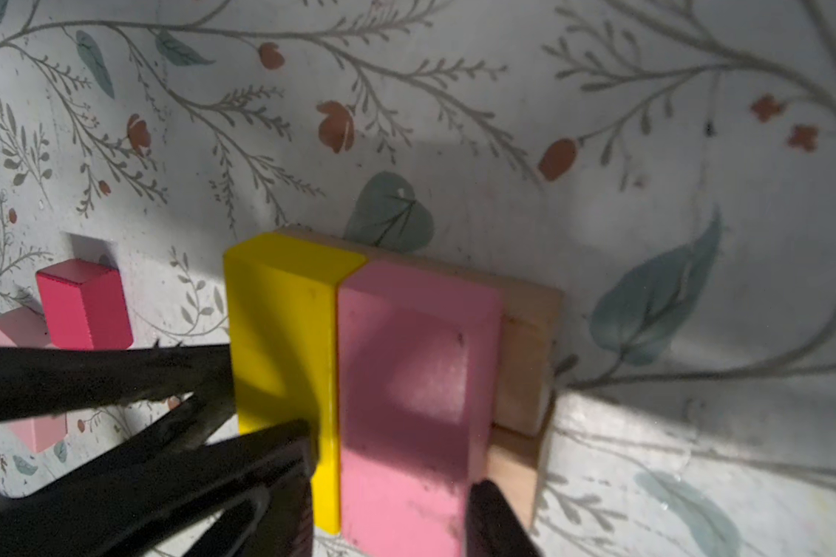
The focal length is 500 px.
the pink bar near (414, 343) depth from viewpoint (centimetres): 8.9
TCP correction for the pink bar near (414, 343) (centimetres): right 0.5 / up 3.0
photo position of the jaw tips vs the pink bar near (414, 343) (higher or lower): lower
